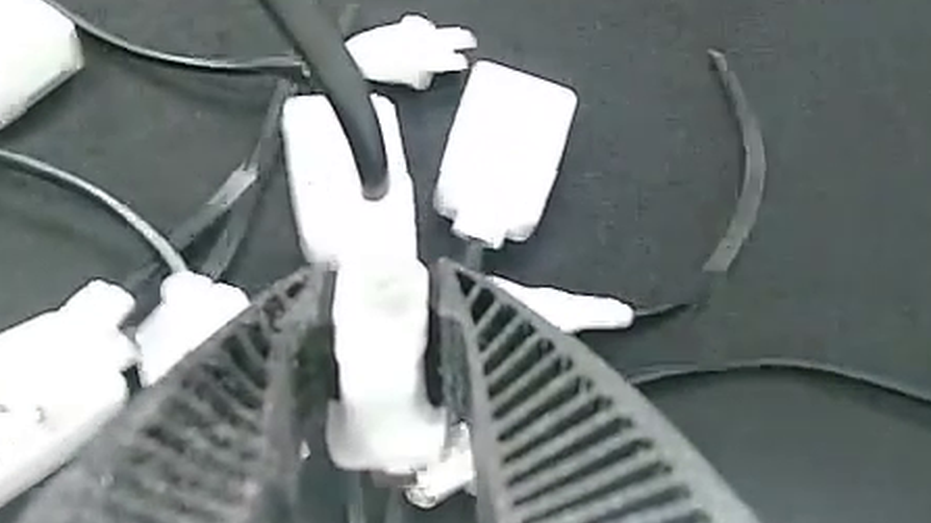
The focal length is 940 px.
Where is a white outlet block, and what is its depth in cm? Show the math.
Position in the image: (502, 153)
Opposite edges: (446, 140), (557, 176)
Size in pixels = √((557 − 446)² + (176 − 140)²) = 117 px
Physical size ≈ 3.5 cm
Distance from the camera = focal length × physical size ÷ size in pixels = 940 × 3.5 ÷ 117 = 28.1 cm
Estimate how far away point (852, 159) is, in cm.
32.3
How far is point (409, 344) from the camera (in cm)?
12.6
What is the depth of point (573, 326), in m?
0.266
